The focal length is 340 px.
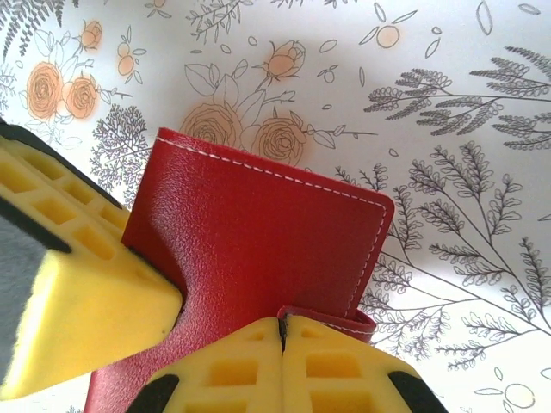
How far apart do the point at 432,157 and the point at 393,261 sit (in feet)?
0.148

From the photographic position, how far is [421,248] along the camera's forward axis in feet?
0.446

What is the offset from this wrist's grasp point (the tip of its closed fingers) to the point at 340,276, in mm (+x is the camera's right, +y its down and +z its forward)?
(16, -16, 1)

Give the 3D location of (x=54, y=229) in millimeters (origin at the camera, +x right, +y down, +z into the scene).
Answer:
(-48, 5, 72)

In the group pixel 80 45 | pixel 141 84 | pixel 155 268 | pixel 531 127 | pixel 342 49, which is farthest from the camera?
pixel 80 45

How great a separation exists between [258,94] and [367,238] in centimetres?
10.2

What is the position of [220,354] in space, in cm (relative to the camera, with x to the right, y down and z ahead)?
(-1.2, 3.1, 7.0)

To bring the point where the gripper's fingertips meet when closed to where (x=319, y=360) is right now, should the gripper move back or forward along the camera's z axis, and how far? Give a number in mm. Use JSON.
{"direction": "back", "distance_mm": 23}

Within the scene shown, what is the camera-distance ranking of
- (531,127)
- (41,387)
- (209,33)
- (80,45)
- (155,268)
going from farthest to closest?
(80,45), (209,33), (531,127), (155,268), (41,387)

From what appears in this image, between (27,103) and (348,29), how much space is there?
0.234m

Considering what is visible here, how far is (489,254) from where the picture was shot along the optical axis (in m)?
0.126

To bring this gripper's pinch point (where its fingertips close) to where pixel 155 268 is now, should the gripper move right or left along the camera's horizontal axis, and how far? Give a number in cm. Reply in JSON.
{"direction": "left", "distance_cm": 3.5}

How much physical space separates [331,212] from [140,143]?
0.484ft

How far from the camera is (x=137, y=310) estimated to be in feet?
0.269

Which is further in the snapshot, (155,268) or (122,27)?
(122,27)

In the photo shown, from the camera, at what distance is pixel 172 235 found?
92 mm

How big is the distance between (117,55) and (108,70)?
0.011 m

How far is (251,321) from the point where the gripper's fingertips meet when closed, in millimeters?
9

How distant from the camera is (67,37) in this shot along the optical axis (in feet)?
0.734

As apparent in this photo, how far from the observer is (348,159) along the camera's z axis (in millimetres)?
148

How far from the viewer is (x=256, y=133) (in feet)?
0.545

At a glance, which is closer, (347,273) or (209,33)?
(347,273)

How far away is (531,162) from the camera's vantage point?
0.395ft

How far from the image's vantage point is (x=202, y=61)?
0.586 feet

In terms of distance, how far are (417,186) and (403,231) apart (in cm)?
1.9

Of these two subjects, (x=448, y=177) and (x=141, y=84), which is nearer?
(x=448, y=177)

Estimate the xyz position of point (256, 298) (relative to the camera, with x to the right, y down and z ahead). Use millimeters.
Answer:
(-6, 26, 94)
